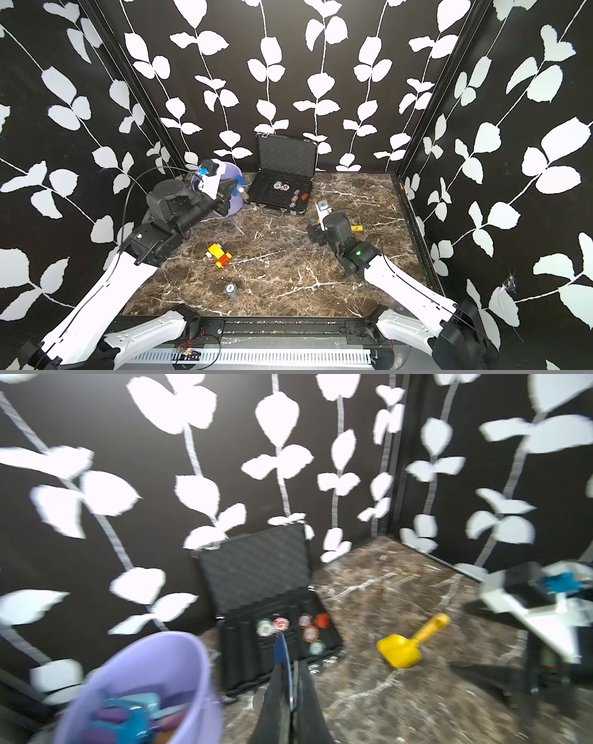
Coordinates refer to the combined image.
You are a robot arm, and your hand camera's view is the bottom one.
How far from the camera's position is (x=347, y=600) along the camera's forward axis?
2.107 ft

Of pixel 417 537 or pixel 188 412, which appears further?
pixel 417 537

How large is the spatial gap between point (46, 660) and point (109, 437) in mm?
481

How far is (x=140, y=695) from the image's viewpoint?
380mm

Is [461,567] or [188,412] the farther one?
[461,567]

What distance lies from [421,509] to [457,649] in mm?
492

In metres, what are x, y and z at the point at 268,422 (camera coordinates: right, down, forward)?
(-0.055, -0.290, 0.493)

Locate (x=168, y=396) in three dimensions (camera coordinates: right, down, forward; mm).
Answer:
(-227, -274, 384)

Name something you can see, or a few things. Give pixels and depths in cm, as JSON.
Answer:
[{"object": "bucket", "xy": [154, 662], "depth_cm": 41.0}]

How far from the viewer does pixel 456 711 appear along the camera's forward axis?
401mm

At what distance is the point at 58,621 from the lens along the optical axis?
0.444 meters

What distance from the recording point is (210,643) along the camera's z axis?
0.585 meters

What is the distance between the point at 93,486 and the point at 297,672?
50.1 cm

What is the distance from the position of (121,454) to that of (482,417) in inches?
33.92

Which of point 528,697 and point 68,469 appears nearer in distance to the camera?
point 528,697

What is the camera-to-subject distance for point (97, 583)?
1.489 ft

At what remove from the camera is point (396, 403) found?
0.670 metres

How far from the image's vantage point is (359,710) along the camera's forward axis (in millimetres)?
422
